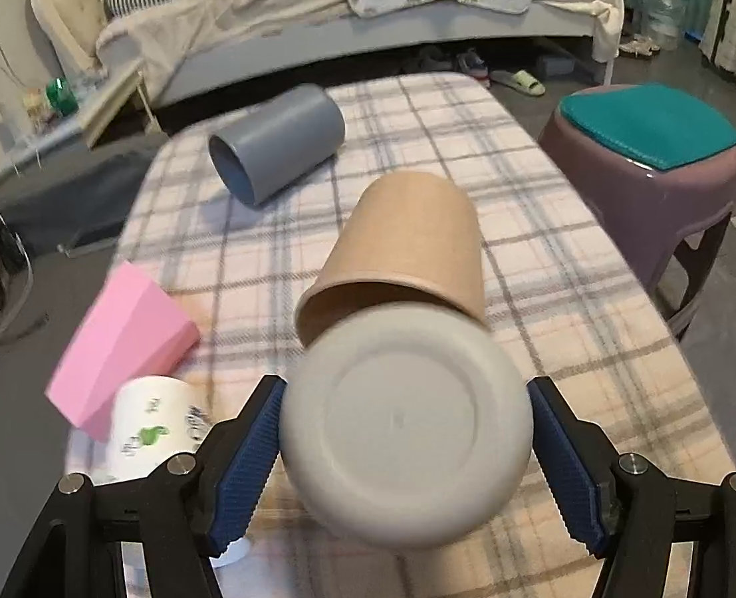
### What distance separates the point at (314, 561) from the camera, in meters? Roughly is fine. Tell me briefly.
From the lens, the point at (314, 561) is about 0.16 m away.

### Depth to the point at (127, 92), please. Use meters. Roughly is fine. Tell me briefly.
In camera coordinates, the point at (127, 92) has a depth of 0.97 m.

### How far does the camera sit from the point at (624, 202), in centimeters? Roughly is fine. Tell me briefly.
The estimated depth of the point at (624, 202) from the camera is 40 cm.

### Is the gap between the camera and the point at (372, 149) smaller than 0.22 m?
no

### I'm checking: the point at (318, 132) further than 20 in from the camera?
no

